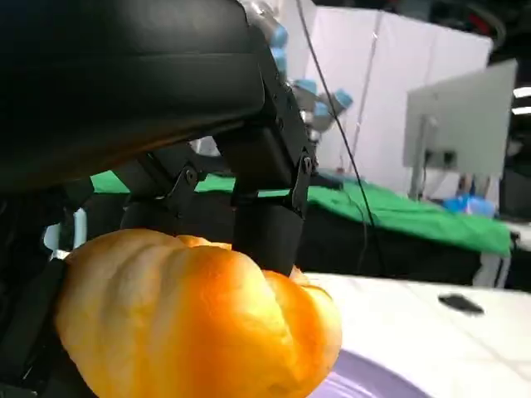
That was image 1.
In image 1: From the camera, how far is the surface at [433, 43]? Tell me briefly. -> 6.6 ft.
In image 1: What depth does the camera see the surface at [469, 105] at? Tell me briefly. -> Looks like 3.7 ft.
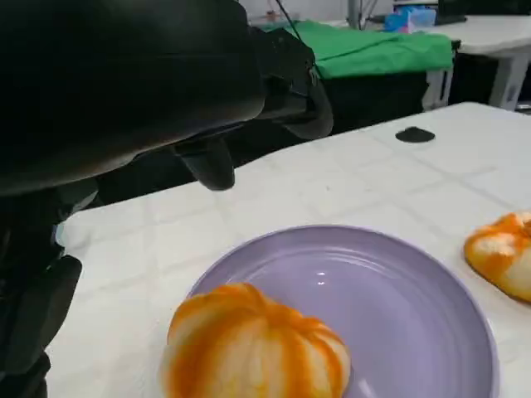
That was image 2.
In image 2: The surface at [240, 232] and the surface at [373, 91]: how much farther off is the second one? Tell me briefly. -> 1.1 ft.
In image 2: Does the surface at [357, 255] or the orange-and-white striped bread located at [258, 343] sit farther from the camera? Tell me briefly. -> The surface at [357, 255], it's more distant.
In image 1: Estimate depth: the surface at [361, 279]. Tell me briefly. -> Around 1.7 ft.
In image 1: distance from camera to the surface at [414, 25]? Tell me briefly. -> Maybe 6.5 ft.
